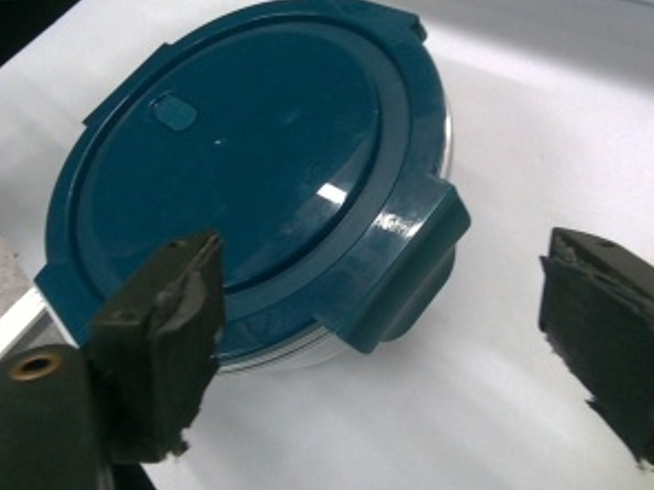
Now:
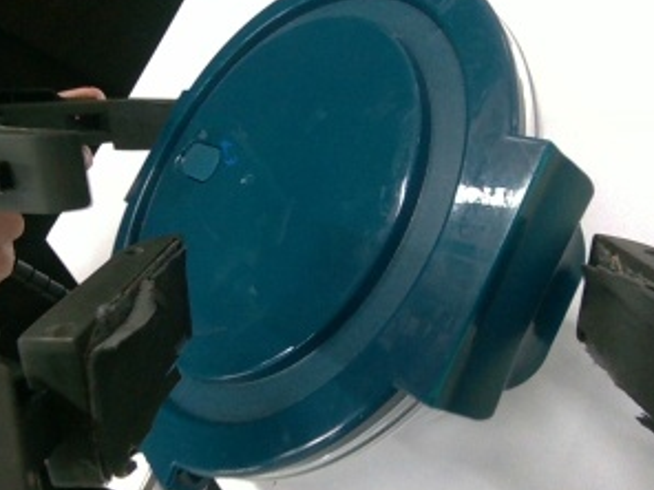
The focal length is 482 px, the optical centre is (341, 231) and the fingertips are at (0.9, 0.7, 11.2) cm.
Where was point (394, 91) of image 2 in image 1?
[358, 115]
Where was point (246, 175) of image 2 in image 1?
[219, 138]
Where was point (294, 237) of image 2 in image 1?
[253, 197]
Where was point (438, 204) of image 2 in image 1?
[370, 207]
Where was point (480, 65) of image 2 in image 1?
[424, 120]
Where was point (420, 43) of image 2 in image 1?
[386, 86]
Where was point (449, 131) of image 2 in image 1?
[391, 158]
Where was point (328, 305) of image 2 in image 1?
[271, 252]
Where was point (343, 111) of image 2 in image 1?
[314, 116]
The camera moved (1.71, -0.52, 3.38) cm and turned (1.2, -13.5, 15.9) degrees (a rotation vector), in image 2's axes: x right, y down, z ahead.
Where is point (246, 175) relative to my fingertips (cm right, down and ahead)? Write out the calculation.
In image 1: (219, 138)
Lens distortion: small
With the camera's turn undone = (219, 138) rotated by (-1.2, 13.5, -15.9) degrees = (315, 172)
Shift in x = 315 − 246 = 69 px
Pixels from centre = 315 − 341 = -26 px
Depth = (focal length × move right − pixels from centre × move ahead) ÷ shift = (482 × 1.71 − (-26) × 3.38) ÷ 69 = (824.22 − (-87.88)) ÷ 69 = 912.1 ÷ 69 = 13.2 cm
Right of the camera = (x − centre x) × depth ÷ focal length = (246 − 341) × 13.2 ÷ 482 = -2.6 cm
Down from the camera = (y − centre y) × depth ÷ focal length = (175 − 231) × 13.2 ÷ 482 = -1.5 cm
From the fingertips = (right, down, depth) − fingertips = (-2.6, -1.5, 13.2) − (0.9, 0.7, 11.2) = (-3.5, -2.2, 2.0) cm
Would closing now pinch that exact spot? no
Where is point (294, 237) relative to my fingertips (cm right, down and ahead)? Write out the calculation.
In image 1: (253, 197)
Lens distortion: small
With the camera's turn undone = (253, 197) rotated by (-1.2, 13.5, -15.9) degrees = (362, 217)
Shift in x = 362 − 294 = 68 px
Pixels from centre = 362 − 341 = 21 px
Depth = (focal length × move right − pixels from centre × move ahead) ÷ shift = (482 × 1.71 − 21 × 3.38) ÷ 68 = (824.22 − 70.98) ÷ 68 = 753.24 ÷ 68 = 11.1 cm
Right of the camera = (x − centre x) × depth ÷ focal length = (294 − 341) × 11.1 ÷ 482 = -1.1 cm
Down from the camera = (y − centre y) × depth ÷ focal length = (237 − 231) × 11.1 ÷ 482 = 0.1 cm
From the fingertips = (right, down, depth) − fingertips = (-1.1, 0.1, 11.1) − (0.9, 0.7, 11.2) = (-2.0, -0.6, -0.1) cm
Would closing now pinch that exact spot? yes
